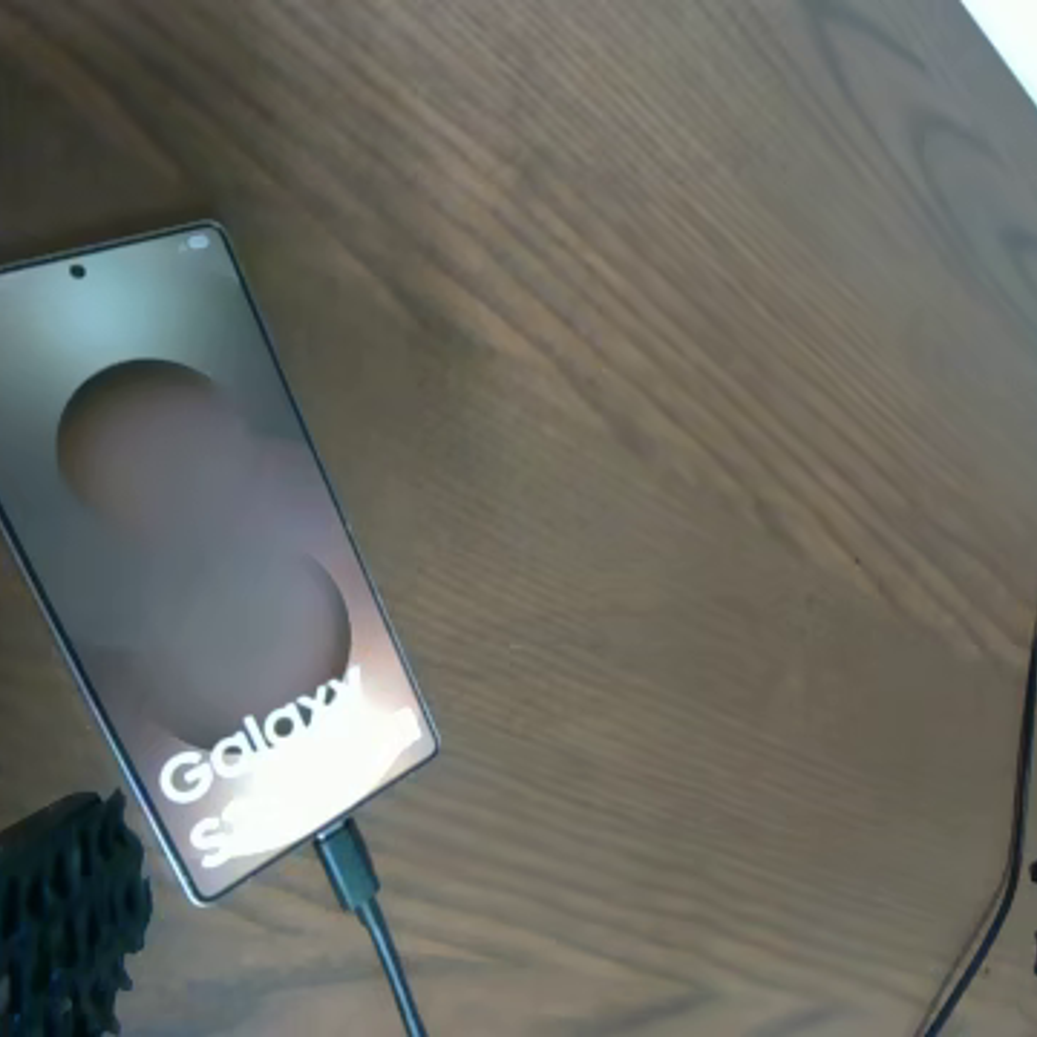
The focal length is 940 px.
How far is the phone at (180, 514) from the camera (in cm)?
23.8
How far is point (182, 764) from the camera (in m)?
0.237
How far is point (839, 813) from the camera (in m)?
0.417
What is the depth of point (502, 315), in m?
0.315
